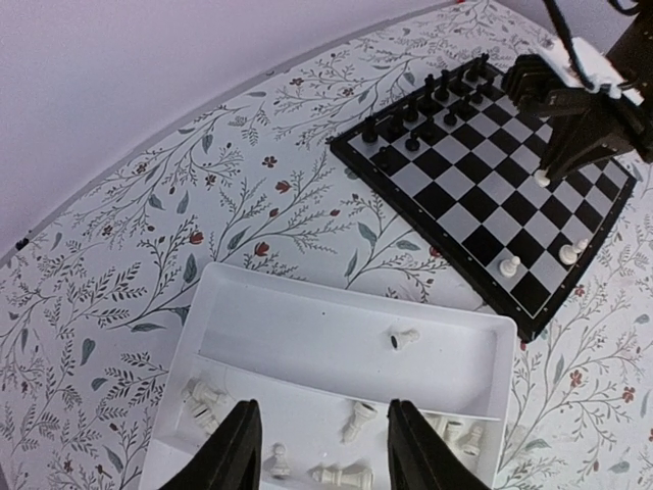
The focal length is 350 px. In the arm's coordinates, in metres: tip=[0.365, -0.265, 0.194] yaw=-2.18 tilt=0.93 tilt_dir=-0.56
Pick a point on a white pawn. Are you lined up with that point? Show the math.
White pawn: at (363, 412)
Spot straight below the gripper: (342, 411)
Gap right in the image ≈ 0.018 m
Gap up in the image ≈ -0.002 m
Image right, in the arm's axes = (cos(yaw), sin(yaw)) = (cos(-2.18), sin(-2.18)) = (-0.572, -0.820)
Image up, in the arm's axes = (-sin(yaw), cos(yaw)) = (0.820, -0.572)
Move = gap right × image right + gap up × image up = 0.018 × (-0.572, -0.820) + (-0.002) × (0.820, -0.572) = (-0.012, -0.014) m
Goal = tip + move = (0.365, -0.265) + (-0.012, -0.014) = (0.353, -0.279) m
Length of the move = √((-0.012)² + (-0.014)²) = 0.018 m
Lined up (within 0.02 m)? 0.018 < 0.02, so yes
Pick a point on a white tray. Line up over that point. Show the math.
White tray: at (300, 347)
Spot straight below the gripper: (342, 411)
Gap right in the image ≈ -0.034 m
Gap up in the image ≈ 0.054 m
Image right, in the arm's axes = (cos(yaw), sin(yaw)) = (cos(-2.18), sin(-2.18)) = (-0.572, -0.820)
Image up, in the arm's axes = (-sin(yaw), cos(yaw)) = (0.820, -0.572)
Move = gap right × image right + gap up × image up = -0.034 × (-0.572, -0.820) + 0.054 × (0.820, -0.572) = (0.064, -0.003) m
Goal = tip + move = (0.365, -0.265) + (0.064, -0.003) = (0.429, -0.268) m
Length of the move = √(0.064² + (-0.003)²) = 0.064 m
Lined up before moving (within 0.02 m)? 0.064 ≥ 0.02, so no
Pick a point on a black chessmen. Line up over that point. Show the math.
Black chessmen: at (370, 137)
Spot straight below the gripper: (342, 411)
Gap right in the image ≈ 0.038 m
Gap up in the image ≈ 0.265 m
Image right, in the arm's axes = (cos(yaw), sin(yaw)) = (cos(-2.18), sin(-2.18)) = (-0.572, -0.820)
Image up, in the arm's axes = (-sin(yaw), cos(yaw)) = (0.820, -0.572)
Move = gap right × image right + gap up × image up = 0.038 × (-0.572, -0.820) + 0.265 × (0.820, -0.572) = (0.196, -0.183) m
Goal = tip + move = (0.365, -0.265) + (0.196, -0.183) = (0.561, -0.448) m
Length of the move = √(0.196² + (-0.183)²) = 0.268 m
Lined up before moving (within 0.02 m)? 0.268 ≥ 0.02, so no
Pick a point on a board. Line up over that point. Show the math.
Board: at (465, 189)
Spot straight below the gripper: (342, 411)
Gap right in the image ≈ 0.128 m
Gap up in the image ≈ 0.197 m
Image right, in the arm's axes = (cos(yaw), sin(yaw)) = (cos(-2.18), sin(-2.18)) = (-0.572, -0.820)
Image up, in the arm's axes = (-sin(yaw), cos(yaw)) = (0.820, -0.572)
Move = gap right × image right + gap up × image up = 0.128 × (-0.572, -0.820) + 0.197 × (0.820, -0.572) = (0.088, -0.218) m
Goal = tip + move = (0.365, -0.265) + (0.088, -0.218) = (0.453, -0.483) m
Length of the move = √(0.088² + (-0.218)²) = 0.235 m
Lined up before moving (within 0.02 m)? 0.235 ≥ 0.02, so no
